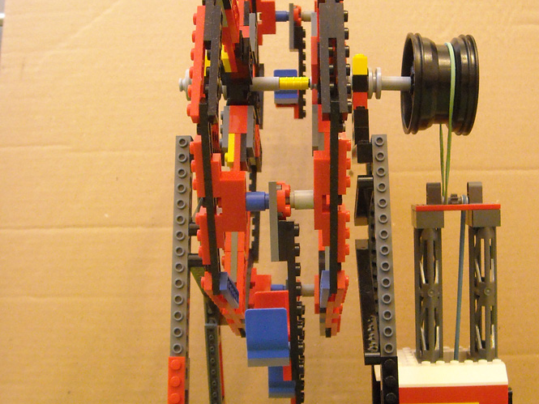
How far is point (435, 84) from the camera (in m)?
0.45
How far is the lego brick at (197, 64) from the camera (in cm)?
34.3
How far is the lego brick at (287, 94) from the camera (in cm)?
56.7
